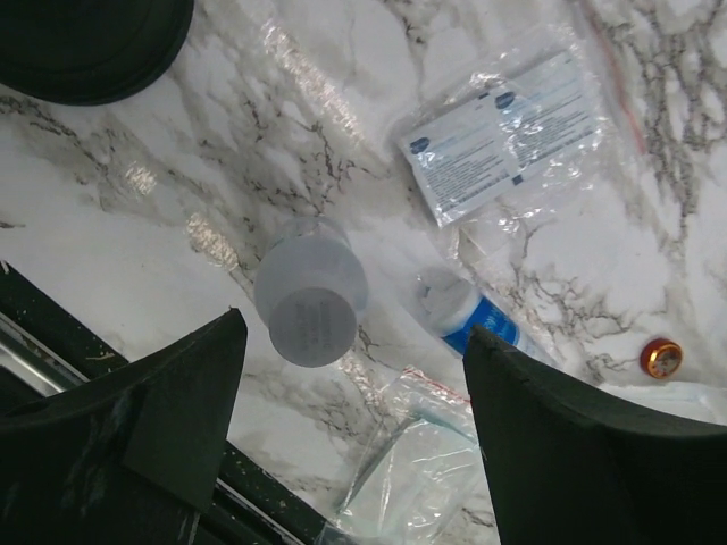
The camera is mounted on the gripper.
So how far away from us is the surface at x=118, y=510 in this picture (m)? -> Approx. 0.079 m
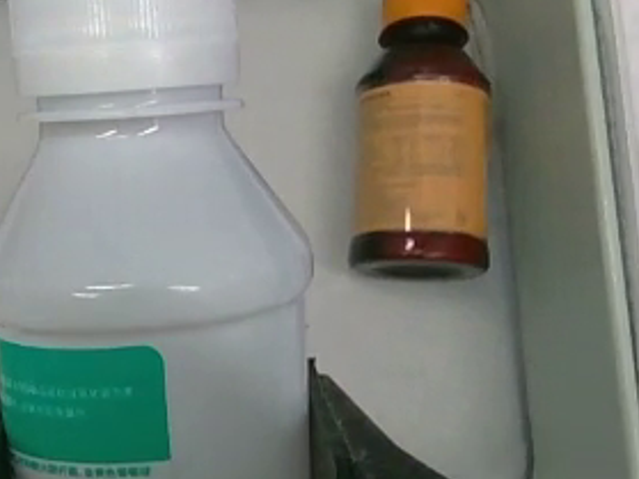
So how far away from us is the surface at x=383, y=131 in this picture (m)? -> Approx. 0.294 m
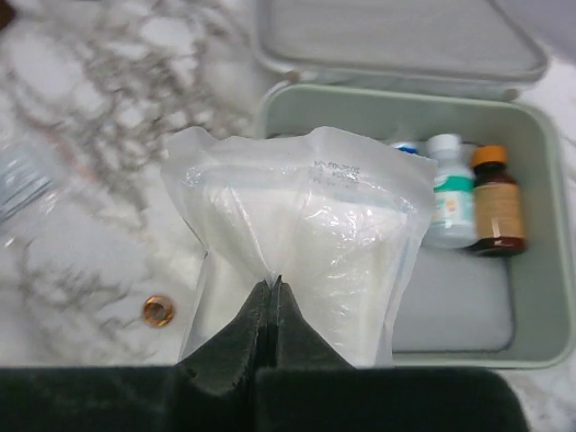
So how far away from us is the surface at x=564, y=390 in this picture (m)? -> Approx. 0.382 m
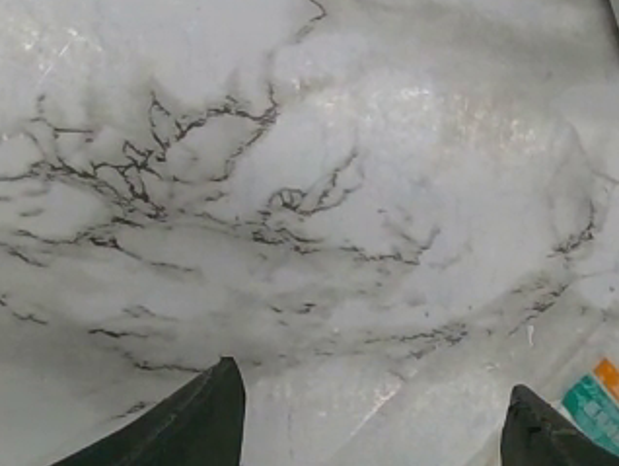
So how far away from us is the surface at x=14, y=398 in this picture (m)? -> Approx. 0.188 m
